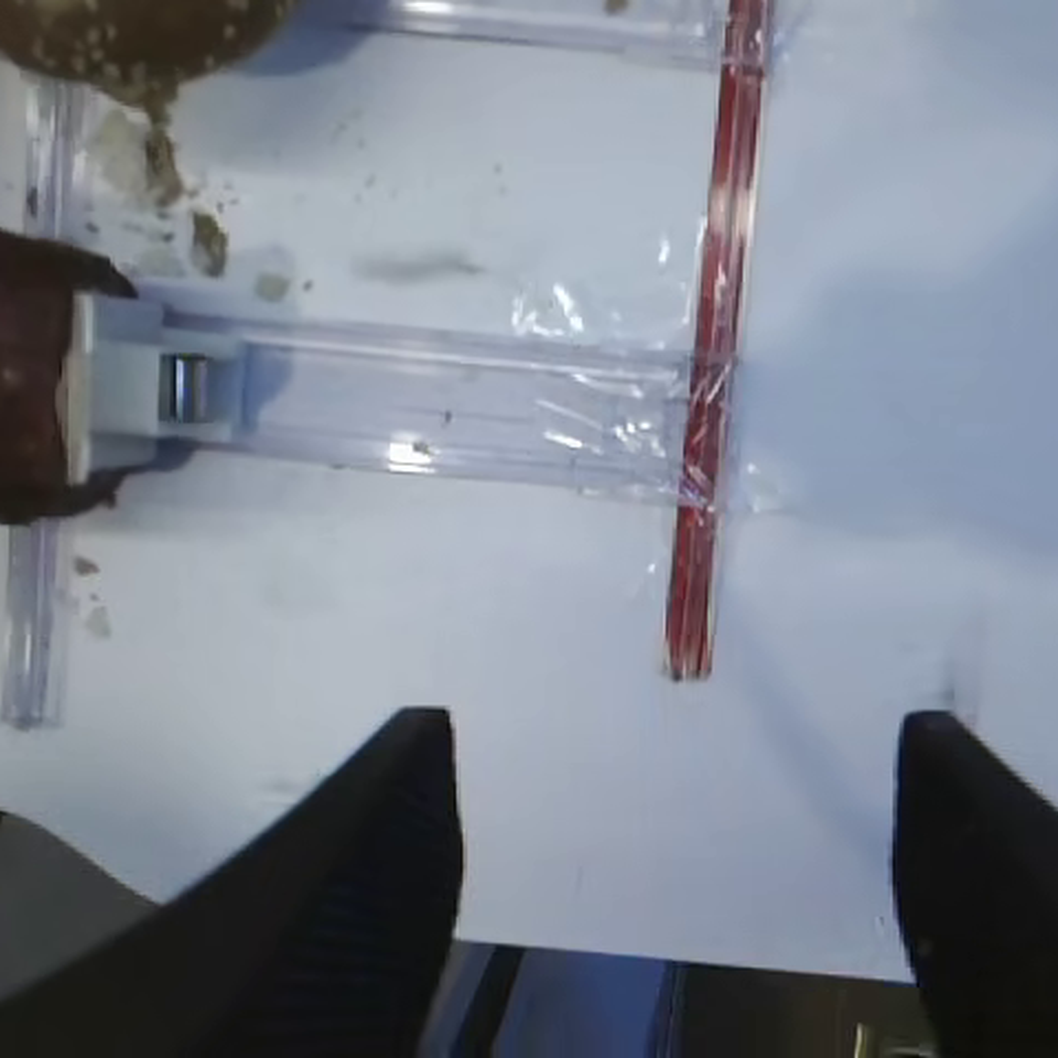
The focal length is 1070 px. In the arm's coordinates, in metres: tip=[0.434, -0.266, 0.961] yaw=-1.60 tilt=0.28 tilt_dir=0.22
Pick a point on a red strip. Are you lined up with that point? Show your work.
Red strip: pixel (699, 605)
Going straight down, the gripper lands at: (715, 563)
Error right in the picture ~ -0.004 m
Error up in the picture ~ -0.011 m
Picture right, in the arm's axes = (cos(yaw), sin(yaw)) = (cos(-1.60), sin(-1.60)) = (-0.029, -1.000)
Picture up, in the arm's axes = (-sin(yaw), cos(yaw)) = (1.000, -0.029)
Move = error right * picture right + error up * picture up = -0.004 * (-0.029, -1.000) + (-0.011) * (1.000, -0.029) = (-0.011, 0.004) m
Goal = tip + move = (0.434, -0.266) + (-0.011, 0.004) = (0.423, -0.262) m
Length of the move = sqrt((-0.011)**2 + 0.004**2) = 0.012 m
Lined up (within 0.02 m)? 0.012 < 0.02, so yes
